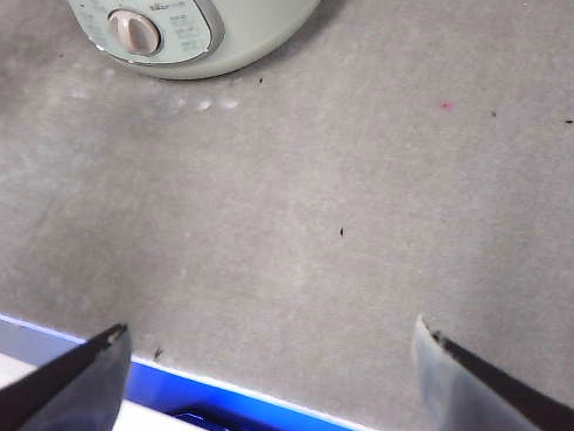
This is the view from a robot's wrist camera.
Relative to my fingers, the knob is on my left.
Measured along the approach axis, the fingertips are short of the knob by 31.2 cm.
